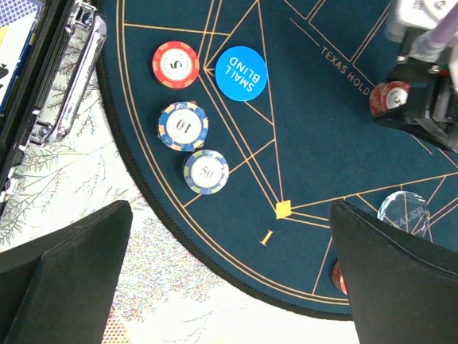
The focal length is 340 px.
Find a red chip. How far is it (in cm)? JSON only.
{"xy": [175, 64], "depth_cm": 29.3}
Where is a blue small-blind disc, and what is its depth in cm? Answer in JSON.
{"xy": [241, 71], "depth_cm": 31.6}
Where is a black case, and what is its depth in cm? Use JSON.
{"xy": [70, 15], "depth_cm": 25.2}
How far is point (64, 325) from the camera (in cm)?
8.9
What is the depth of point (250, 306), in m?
0.349
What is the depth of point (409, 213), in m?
0.380
